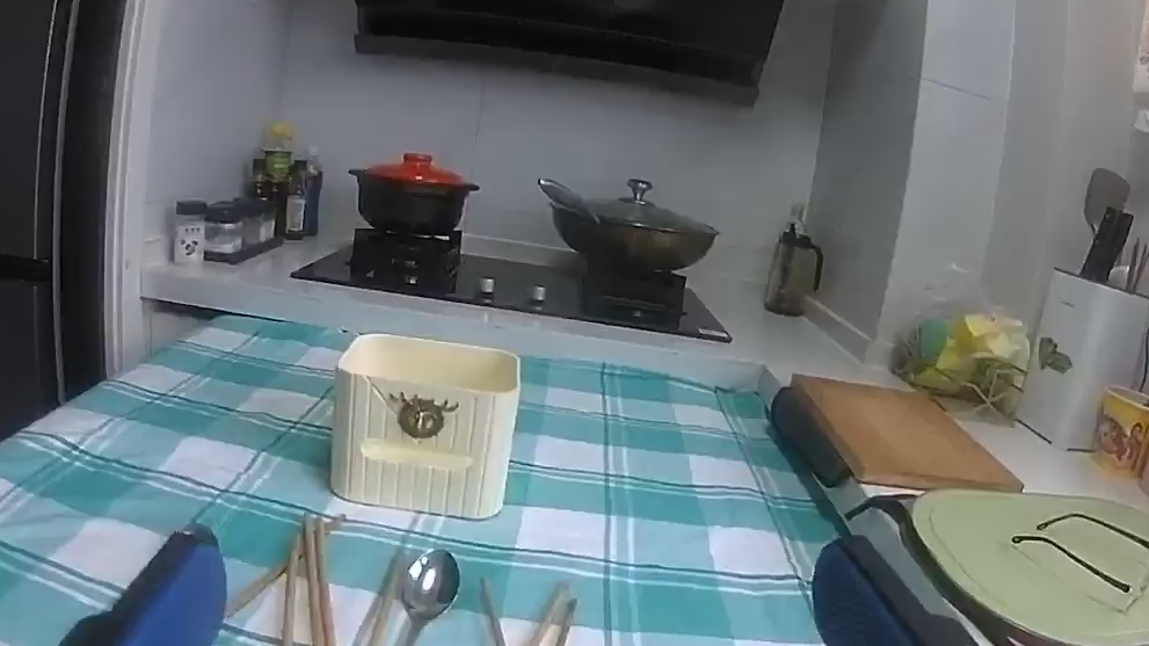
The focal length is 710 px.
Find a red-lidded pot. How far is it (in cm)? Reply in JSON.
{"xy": [409, 196], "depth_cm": 129.2}
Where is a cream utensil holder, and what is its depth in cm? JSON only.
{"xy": [422, 411], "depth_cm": 60.8}
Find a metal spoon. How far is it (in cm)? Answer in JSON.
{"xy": [428, 588], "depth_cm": 50.0}
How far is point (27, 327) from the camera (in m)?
1.08
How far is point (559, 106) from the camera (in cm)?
156.9
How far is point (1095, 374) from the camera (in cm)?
78.2
